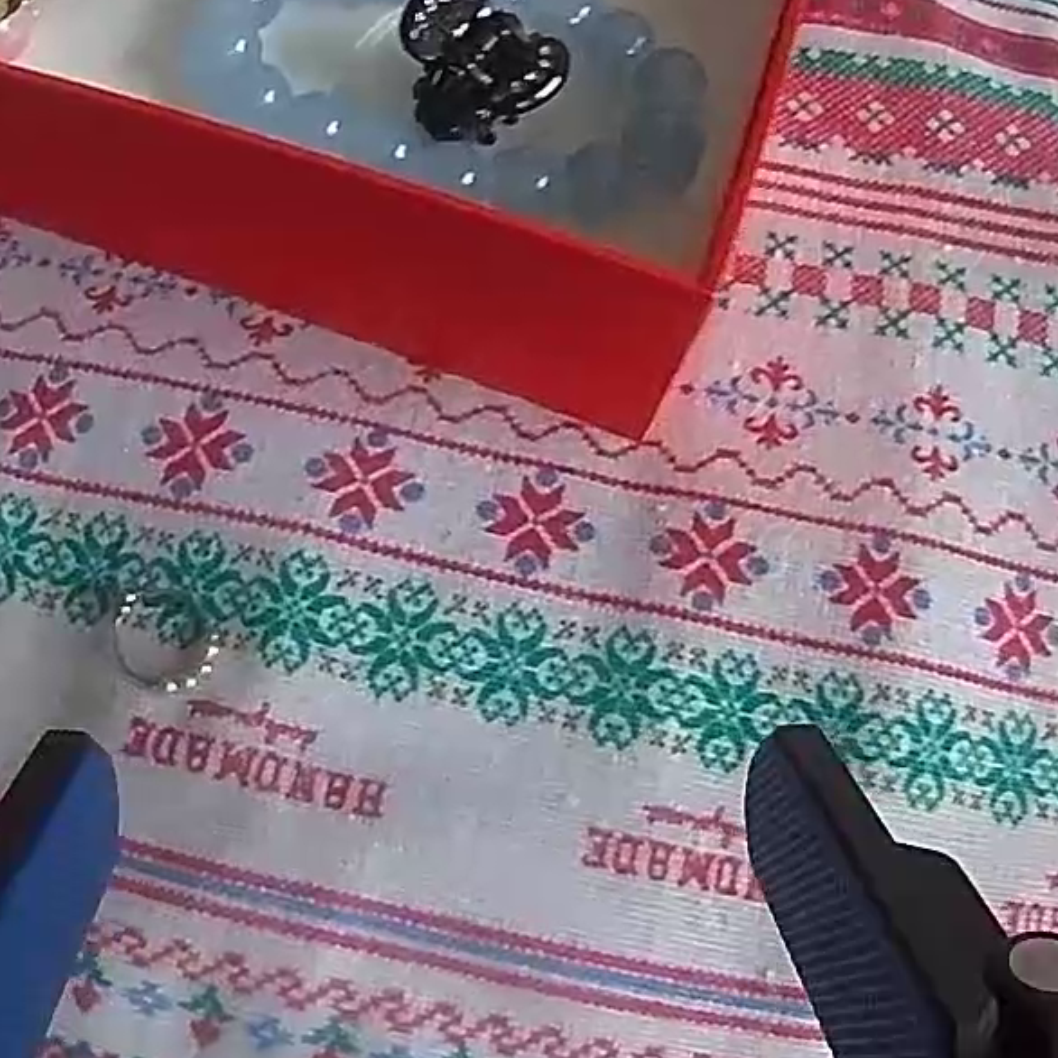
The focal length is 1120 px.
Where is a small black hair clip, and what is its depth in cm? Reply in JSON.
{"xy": [484, 73], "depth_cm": 15.5}
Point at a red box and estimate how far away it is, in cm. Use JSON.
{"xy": [504, 302], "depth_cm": 16.0}
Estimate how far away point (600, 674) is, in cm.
17.1
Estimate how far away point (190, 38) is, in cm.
17.0
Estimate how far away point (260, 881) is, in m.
0.16
